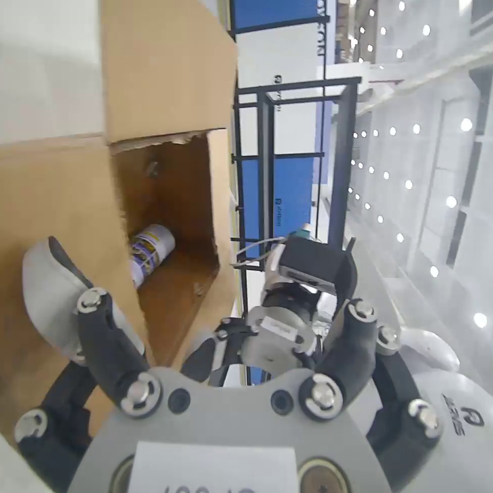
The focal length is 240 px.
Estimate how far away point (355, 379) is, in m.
0.06
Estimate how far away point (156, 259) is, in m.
0.38
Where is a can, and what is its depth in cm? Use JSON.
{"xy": [151, 251], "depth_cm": 37.5}
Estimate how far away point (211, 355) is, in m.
0.21
